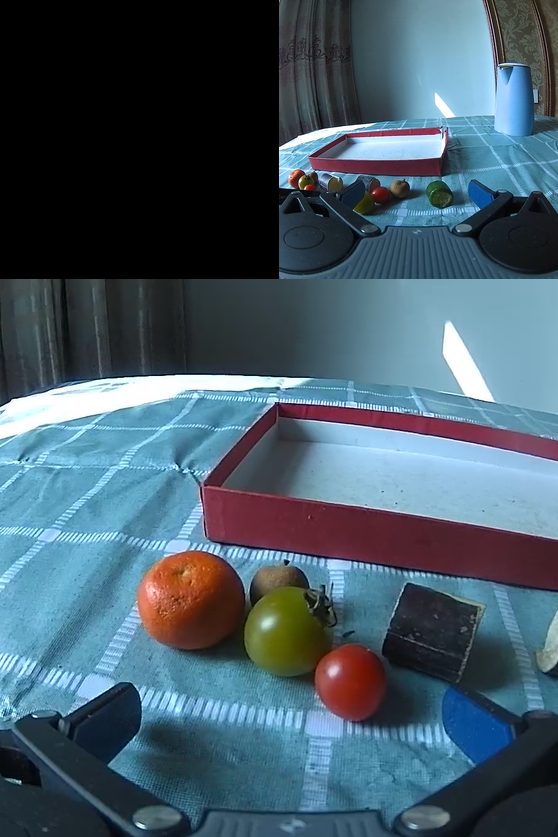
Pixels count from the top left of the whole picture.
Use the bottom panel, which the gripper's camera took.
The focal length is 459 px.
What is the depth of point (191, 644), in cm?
17.9
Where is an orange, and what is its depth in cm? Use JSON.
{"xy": [191, 599], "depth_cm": 17.3}
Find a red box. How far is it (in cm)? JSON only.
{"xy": [453, 548], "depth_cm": 22.3}
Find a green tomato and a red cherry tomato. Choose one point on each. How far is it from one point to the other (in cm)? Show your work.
Green tomato: at (285, 640), depth ≈ 16.1 cm
Red cherry tomato: at (349, 683), depth ≈ 15.2 cm
Difference across the image ≈ 2.6 cm
Depth difference = 16.1 - 15.2 = 0.9 cm
Total distance = √(difference across the image² + depth difference²) = √(2.6² + 0.9²) = 2.8 cm
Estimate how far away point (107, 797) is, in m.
0.064
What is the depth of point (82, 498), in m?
0.296
